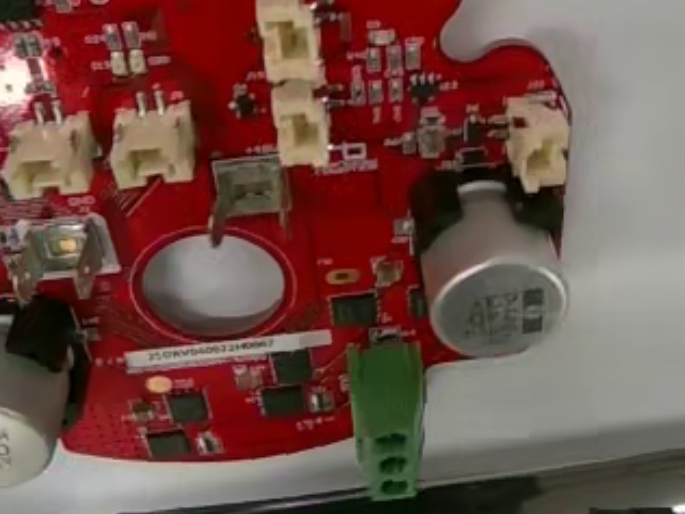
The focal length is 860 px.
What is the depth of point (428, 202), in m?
0.10
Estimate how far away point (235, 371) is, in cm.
12.0
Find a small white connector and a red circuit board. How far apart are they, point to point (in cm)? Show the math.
Small white connector: at (538, 144), depth ≈ 9.8 cm
Red circuit board: at (380, 3), depth ≈ 9.0 cm
Gap across the image ≈ 2.3 cm
Depth gap = 9.8 - 9.0 = 0.8 cm
Distance = √(gap across the image² + depth gap²) = √(2.3² + 0.8²) = 2.4 cm
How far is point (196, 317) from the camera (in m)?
0.12
